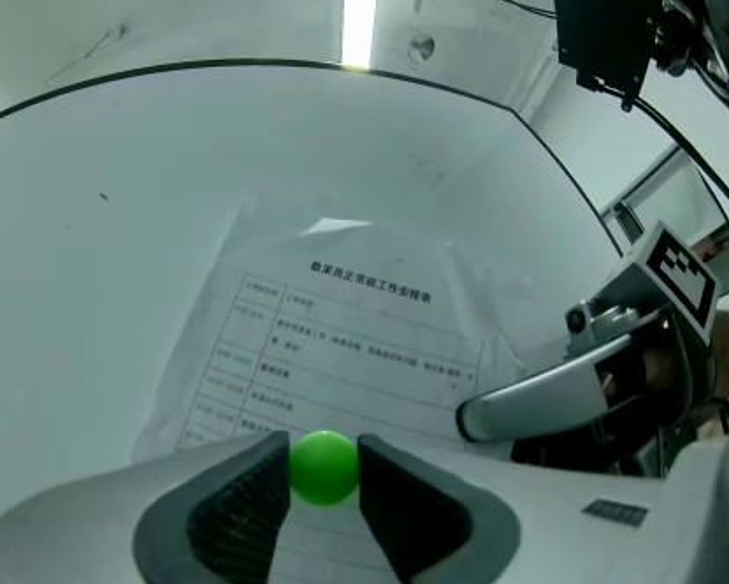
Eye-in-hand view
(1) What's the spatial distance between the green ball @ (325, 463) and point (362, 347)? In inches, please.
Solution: 2.7 in
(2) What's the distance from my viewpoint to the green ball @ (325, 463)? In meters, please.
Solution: 0.095 m
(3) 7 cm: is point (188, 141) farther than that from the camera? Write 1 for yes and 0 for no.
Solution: 1
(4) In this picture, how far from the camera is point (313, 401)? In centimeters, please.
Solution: 12.8 cm
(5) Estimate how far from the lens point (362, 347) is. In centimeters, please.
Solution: 14.9 cm
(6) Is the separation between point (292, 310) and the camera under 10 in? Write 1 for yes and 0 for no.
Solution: 1
